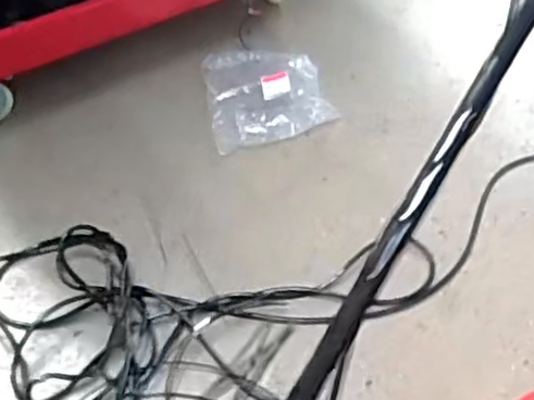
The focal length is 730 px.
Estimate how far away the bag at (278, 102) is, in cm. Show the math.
Opposite edges: (213, 140), (336, 110)
Real span ≈ 21.5 cm
Apparent span = √((336 - 213)² + (140 - 110)²) = 127 px
Depth = focal length · real span / apparent span = 730 · 21.5 / 127 = 123.6 cm
